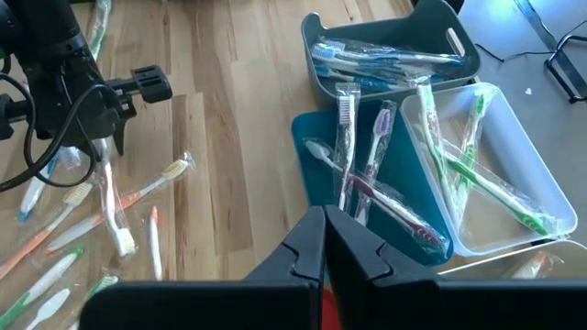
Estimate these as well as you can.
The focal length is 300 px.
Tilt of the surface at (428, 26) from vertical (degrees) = 18
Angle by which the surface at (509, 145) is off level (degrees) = 74
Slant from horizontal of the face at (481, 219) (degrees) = 10
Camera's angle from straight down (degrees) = 24
